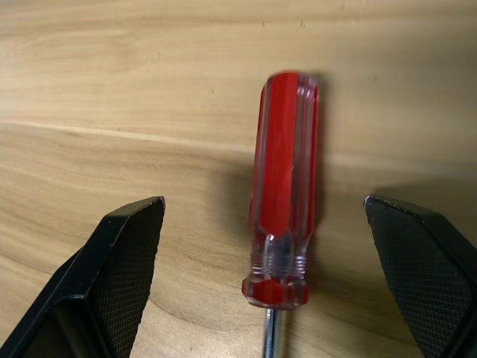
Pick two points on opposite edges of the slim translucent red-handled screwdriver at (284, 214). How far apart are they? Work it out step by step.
Physical size ≈ 2.4 cm
Edges: (248, 211), (314, 217)
Size in pixels = sqrt((314 - 248)^2 + (217 - 211)^2) = 66 px
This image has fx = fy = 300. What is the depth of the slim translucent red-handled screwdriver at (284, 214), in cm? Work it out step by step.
Distance = focal length * physical size / size in pixels = 300 * 2.4 / 66 = 10.9 cm
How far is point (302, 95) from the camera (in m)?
0.110
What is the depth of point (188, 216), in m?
0.136
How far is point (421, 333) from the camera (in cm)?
7.1
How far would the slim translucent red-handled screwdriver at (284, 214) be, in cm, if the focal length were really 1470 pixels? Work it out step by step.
Distance = focal length * physical size / size in pixels = 1470 * 2.4 / 66 = 53.5 cm
